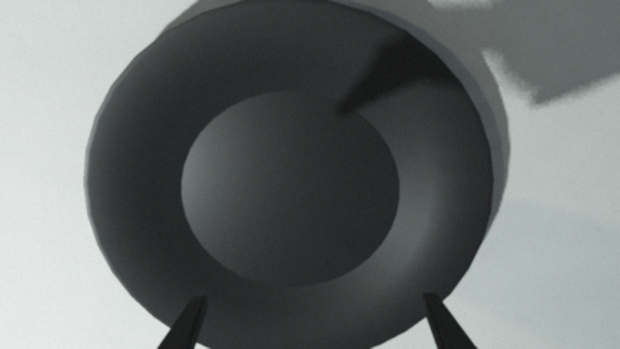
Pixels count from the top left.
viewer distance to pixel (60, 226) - 0.293 metres
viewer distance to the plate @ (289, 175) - 0.276 metres
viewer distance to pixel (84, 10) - 0.239 metres
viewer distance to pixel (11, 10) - 0.239 metres
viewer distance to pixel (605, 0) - 0.242 metres
